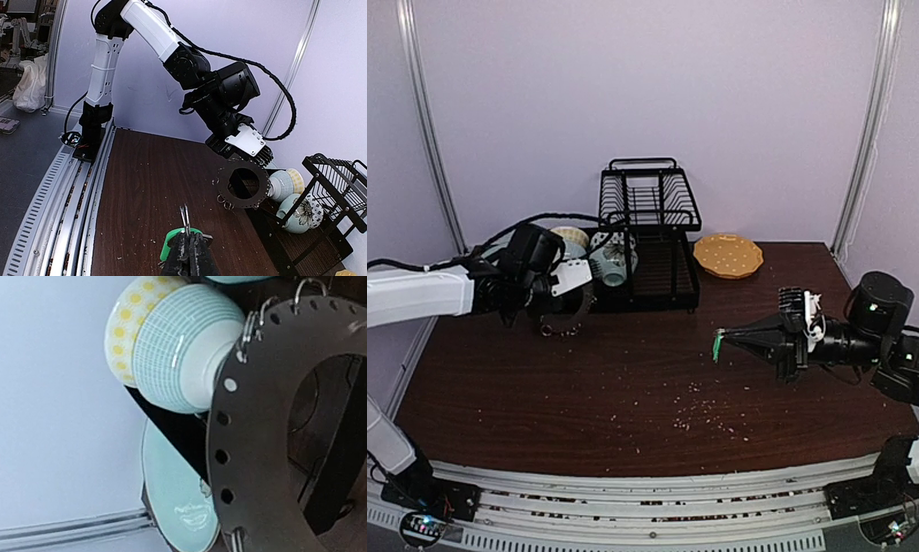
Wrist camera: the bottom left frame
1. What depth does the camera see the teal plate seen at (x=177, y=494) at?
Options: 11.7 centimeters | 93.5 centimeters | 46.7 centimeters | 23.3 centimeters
46.7 centimeters
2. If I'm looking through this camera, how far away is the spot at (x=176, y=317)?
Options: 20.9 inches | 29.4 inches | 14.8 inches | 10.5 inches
10.5 inches
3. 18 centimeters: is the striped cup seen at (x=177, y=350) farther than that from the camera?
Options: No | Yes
Yes
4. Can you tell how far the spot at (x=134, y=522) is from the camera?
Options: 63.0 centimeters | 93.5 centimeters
63.0 centimeters
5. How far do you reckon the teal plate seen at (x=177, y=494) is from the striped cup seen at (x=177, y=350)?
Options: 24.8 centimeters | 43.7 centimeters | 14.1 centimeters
24.8 centimeters
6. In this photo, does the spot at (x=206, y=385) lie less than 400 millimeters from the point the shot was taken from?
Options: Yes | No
Yes
